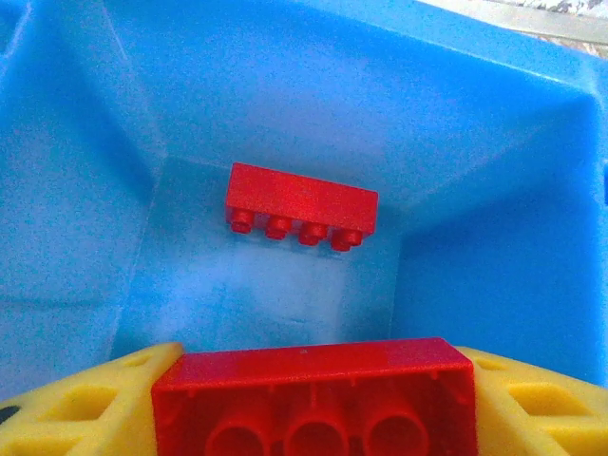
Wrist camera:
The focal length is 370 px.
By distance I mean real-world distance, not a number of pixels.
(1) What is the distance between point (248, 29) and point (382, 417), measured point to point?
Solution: Looks like 9.2 cm.
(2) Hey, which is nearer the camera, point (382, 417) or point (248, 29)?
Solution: Point (382, 417) is nearer the lens.
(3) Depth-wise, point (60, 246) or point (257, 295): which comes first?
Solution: Point (60, 246), by the look of it.
